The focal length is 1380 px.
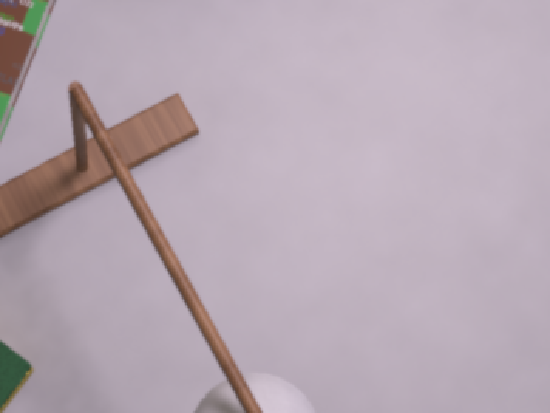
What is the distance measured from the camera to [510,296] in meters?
0.929

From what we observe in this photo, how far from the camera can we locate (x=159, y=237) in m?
0.706

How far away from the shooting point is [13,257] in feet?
2.938

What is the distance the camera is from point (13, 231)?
2.939ft
